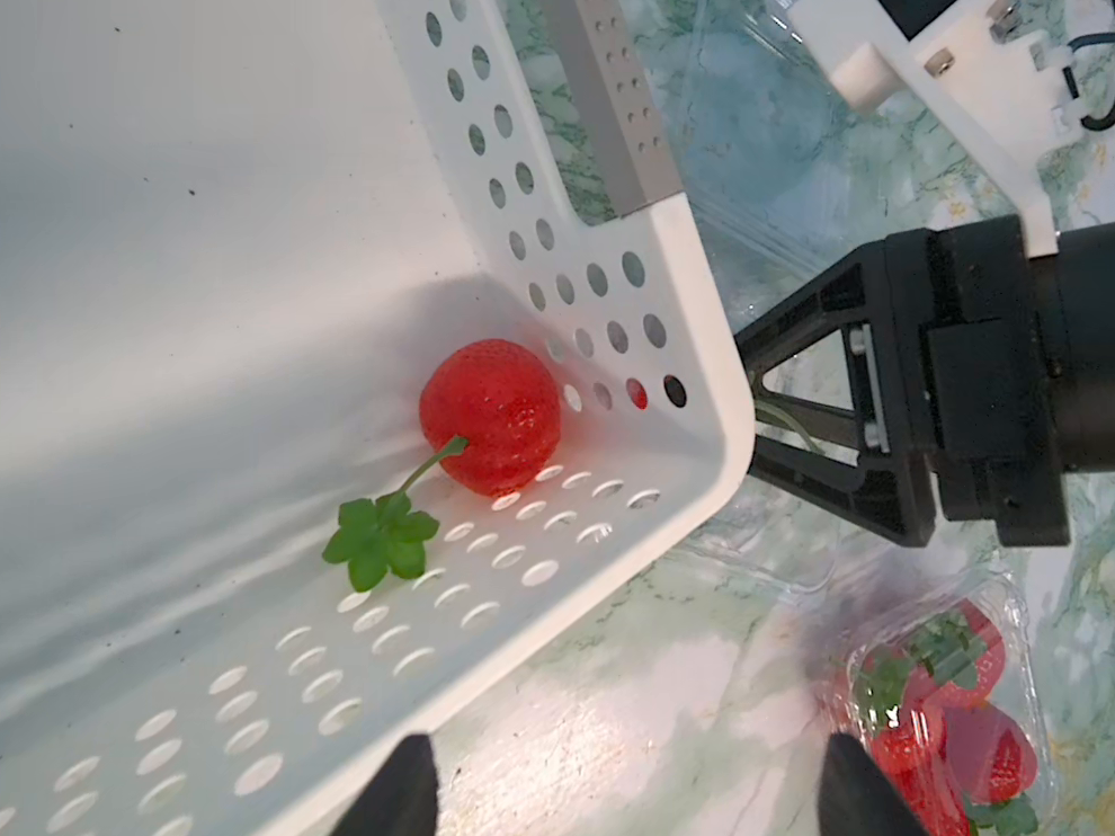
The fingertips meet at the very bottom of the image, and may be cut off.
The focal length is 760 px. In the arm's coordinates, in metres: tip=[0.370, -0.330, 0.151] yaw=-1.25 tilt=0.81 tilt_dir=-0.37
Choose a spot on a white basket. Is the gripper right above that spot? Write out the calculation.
White basket: pixel (10, 211)
Where the gripper would land: (417, 653)
Offset right in the image ~ -0.077 m
Offset up in the image ~ 0.089 m
Image right, in the arm's axes = (cos(yaw), sin(yaw)) = (cos(-1.25), sin(-1.25)) = (0.315, -0.949)
Image up, in the arm's axes = (-sin(yaw), cos(yaw)) = (0.949, 0.315)
Move = offset right * image right + offset up * image up = -0.077 * (0.315, -0.949) + 0.089 * (0.949, 0.315) = (0.060, 0.101) m
New position = tip + move = (0.370, -0.330) + (0.060, 0.101) = (0.430, -0.229) m
Length of the move = sqrt(0.060**2 + 0.101**2) = 0.117 m
Lined up (within 0.02 m)? 0.117 >= 0.02, so no
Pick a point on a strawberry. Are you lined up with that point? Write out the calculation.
Strawberry: pixel (491, 399)
Where the gripper would land: (417, 653)
Offset right in the image ~ 0.034 m
Offset up in the image ~ 0.051 m
Image right, in the arm's axes = (cos(yaw), sin(yaw)) = (cos(-1.25), sin(-1.25)) = (0.315, -0.949)
Image up, in the arm's axes = (-sin(yaw), cos(yaw)) = (0.949, 0.315)
Move = offset right * image right + offset up * image up = 0.034 * (0.315, -0.949) + 0.051 * (0.949, 0.315) = (0.059, -0.016) m
New position = tip + move = (0.370, -0.330) + (0.059, -0.016) = (0.429, -0.346) m
Length of the move = sqrt(0.059**2 + (-0.016)**2) = 0.061 m
Lined up (within 0.02 m)? 0.061 >= 0.02, so no
